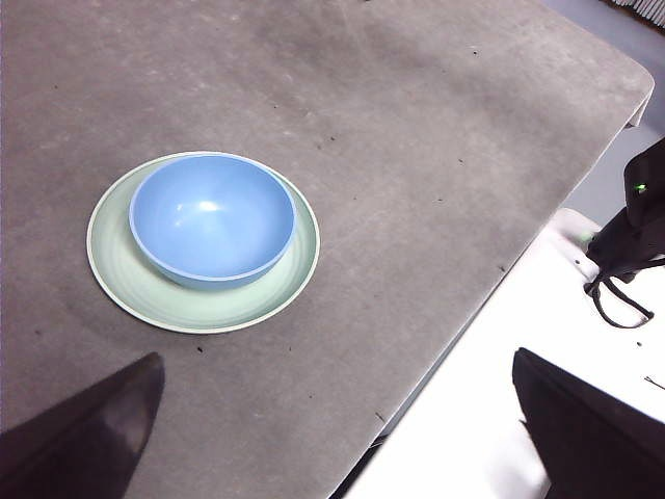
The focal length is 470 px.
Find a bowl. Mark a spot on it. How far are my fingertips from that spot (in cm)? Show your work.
Where the fingertips would meet: at (344, 363), depth ≈ 12.3 cm
Bowl: at (210, 218), depth ≈ 45.6 cm
Ahead = object depth - fingertip depth = 45.6 - 12.3 = 33.3 cm
Right of the fingertips ≈ -12.6 cm
Down from the fingertips ≈ -6.0 cm
Distance = √(ahead² + right² + down²) = √(33.3² + (-12.6)² + (-6.0)²) = 36.1 cm
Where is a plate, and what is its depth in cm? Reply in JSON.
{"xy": [136, 282], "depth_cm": 40.6}
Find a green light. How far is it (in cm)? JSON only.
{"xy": [641, 188], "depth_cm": 46.7}
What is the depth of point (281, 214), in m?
0.447
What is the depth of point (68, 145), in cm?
48.3
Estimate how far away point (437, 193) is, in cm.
55.8
